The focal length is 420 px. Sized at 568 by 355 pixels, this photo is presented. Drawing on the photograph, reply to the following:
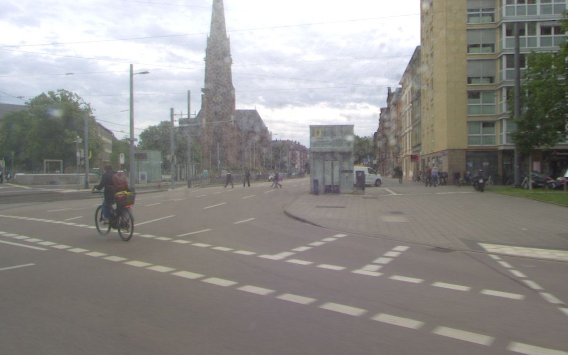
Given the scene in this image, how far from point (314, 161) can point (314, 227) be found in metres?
15.2

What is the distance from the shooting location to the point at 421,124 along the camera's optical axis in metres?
52.4

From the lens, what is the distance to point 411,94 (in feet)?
210

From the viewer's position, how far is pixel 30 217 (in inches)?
592

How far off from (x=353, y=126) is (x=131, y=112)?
1645 centimetres

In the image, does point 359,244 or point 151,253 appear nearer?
point 151,253

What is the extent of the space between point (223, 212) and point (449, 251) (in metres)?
9.77

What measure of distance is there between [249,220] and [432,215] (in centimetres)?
640

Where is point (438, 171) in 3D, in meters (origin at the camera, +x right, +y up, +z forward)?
(15.95, 0.61, 42.39)

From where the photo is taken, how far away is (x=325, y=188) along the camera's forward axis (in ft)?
99.1

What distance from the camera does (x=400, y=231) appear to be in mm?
11259

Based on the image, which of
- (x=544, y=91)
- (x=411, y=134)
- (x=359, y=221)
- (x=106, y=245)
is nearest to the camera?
(x=106, y=245)

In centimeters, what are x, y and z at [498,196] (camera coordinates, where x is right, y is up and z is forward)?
(1105, -95, 2095)

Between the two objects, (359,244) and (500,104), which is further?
(500,104)

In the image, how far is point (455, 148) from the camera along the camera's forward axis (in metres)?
37.8

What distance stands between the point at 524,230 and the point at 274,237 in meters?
6.58

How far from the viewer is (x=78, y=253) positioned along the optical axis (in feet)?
27.6

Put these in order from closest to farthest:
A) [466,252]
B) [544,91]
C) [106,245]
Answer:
[466,252] < [106,245] < [544,91]

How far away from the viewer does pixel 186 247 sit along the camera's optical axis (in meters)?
8.94

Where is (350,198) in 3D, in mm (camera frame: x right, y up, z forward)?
(3697, -1121, 23026)

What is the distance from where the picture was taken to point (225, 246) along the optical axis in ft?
29.8

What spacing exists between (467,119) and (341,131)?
1706 cm

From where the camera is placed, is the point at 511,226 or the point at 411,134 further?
the point at 411,134
